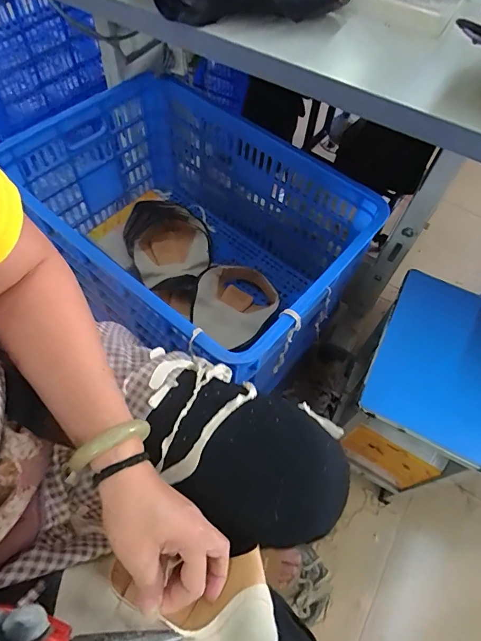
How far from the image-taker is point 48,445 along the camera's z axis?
35.9cm

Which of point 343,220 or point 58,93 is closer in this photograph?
point 343,220

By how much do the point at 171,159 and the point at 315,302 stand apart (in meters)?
0.563

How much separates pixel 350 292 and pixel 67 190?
0.704 m

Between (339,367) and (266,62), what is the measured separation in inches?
30.27

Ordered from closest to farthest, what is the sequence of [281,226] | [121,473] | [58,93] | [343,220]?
[121,473]
[343,220]
[281,226]
[58,93]

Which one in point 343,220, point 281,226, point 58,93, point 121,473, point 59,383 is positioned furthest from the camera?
point 58,93

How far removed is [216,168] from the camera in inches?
36.06

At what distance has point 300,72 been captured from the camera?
564 mm

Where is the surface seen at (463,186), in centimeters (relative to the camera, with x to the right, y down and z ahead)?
(73.1, -44.2, 131.1)

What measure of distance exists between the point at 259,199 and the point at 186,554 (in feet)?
2.392

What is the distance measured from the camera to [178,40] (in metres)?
0.657

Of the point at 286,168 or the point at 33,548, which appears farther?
the point at 286,168

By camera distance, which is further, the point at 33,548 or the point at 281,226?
the point at 281,226

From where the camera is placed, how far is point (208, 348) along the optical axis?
0.528 m

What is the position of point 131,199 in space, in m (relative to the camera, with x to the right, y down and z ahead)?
(-0.274, -0.304, 0.999)

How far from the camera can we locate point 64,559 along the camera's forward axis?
33.9 centimetres

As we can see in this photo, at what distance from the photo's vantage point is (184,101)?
827 millimetres

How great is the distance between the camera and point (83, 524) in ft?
1.245

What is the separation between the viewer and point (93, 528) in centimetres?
37.9

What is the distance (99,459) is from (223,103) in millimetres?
722

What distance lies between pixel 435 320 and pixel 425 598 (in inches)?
24.75

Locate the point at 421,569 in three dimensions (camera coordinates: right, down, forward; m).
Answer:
(0.417, 0.574, 0.931)
